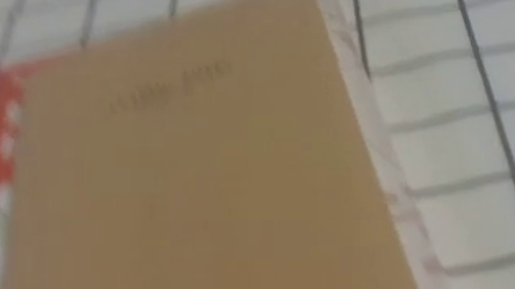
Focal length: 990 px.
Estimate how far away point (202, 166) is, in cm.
36.3
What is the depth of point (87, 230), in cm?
35.9
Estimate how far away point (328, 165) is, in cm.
34.6
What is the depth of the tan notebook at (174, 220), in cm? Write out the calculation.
Real size: about 13.6 cm
Edge pixels: (6, 272), (370, 161)
Apparent size = sqrt((370 - 6)^2 + (272 - 161)^2) = 381 px
Depth = focal length * real size / apparent size = 990 * 13.6 / 381 = 35.3 cm
